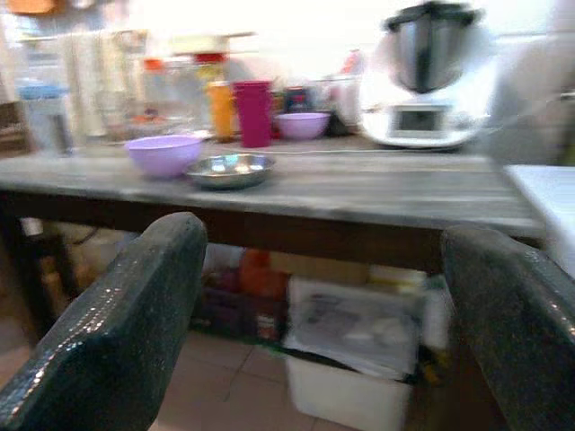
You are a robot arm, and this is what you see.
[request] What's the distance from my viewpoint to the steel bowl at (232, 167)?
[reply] I'd say 70.2 centimetres.
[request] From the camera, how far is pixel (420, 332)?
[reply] 92.3 centimetres.
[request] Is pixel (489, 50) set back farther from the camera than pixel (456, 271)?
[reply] yep
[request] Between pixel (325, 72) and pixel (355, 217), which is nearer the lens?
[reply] Going with pixel (355, 217).
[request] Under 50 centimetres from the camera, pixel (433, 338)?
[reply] nope
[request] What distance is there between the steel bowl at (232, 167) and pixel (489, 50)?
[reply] I get 63.6 centimetres.
